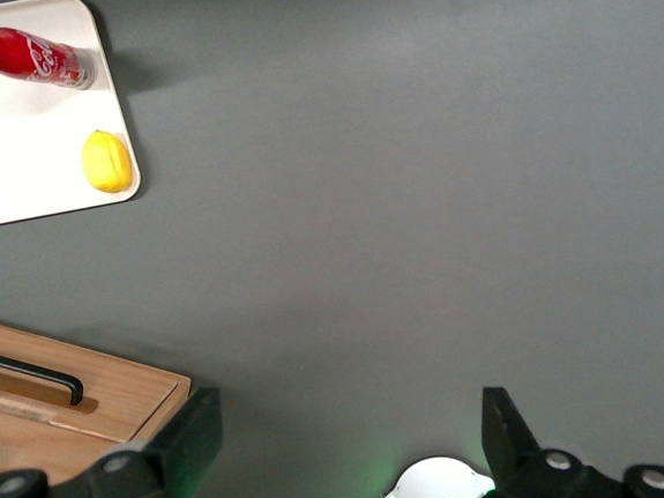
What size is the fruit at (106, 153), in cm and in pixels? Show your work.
True size ≈ 7.8 cm
Opposite edges: (106, 132), (106, 191)
Size in the image = 191 - 132 = 59 px
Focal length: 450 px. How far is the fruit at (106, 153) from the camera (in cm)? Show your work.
Distance = focal length × true size / size in the image = 450 × 7.8 / 59 = 59.5 cm
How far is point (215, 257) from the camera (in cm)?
65.7
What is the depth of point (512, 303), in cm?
69.0
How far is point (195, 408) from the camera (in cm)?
12.7
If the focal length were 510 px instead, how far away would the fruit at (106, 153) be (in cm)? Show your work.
Distance = focal length × true size / size in the image = 510 × 7.8 / 59 = 67.4 cm
